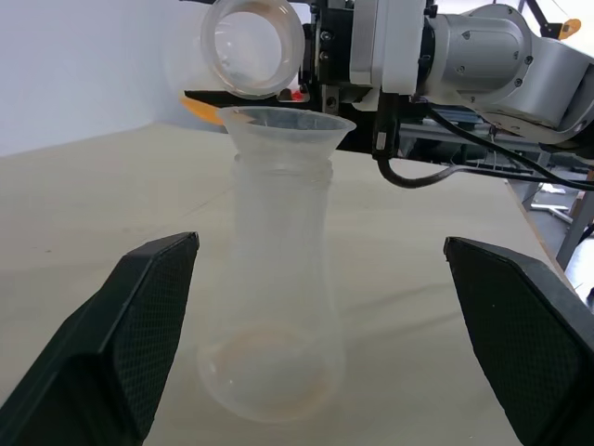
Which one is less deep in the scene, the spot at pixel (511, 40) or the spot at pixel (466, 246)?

the spot at pixel (466, 246)

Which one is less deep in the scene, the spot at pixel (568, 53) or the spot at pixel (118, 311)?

the spot at pixel (118, 311)

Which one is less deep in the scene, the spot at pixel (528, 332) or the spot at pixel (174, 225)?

the spot at pixel (528, 332)

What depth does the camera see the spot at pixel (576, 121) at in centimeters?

approximately 24.0 cm

